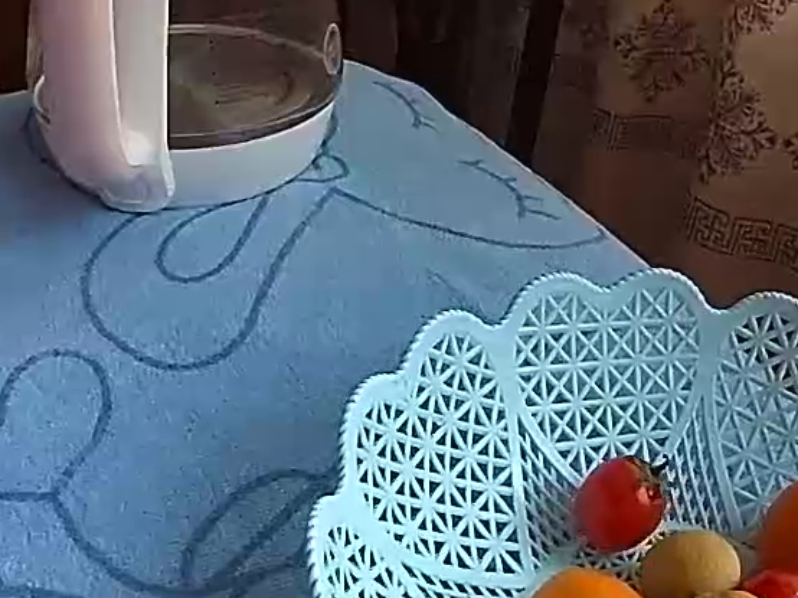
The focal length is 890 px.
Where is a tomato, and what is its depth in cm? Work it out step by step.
Location: (618, 505)
Edge pixels: (585, 540), (653, 471)
Size in pixels = sqrt((653 - 585)^2 + (540 - 471)^2) = 97 px
Real size: about 2.8 cm
Depth = focal length * real size / size in pixels = 890 * 2.8 / 97 = 25.7 cm
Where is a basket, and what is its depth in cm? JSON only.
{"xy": [467, 451], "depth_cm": 24.9}
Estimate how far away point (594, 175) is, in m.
1.133
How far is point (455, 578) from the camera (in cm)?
23.0
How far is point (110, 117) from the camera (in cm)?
31.7
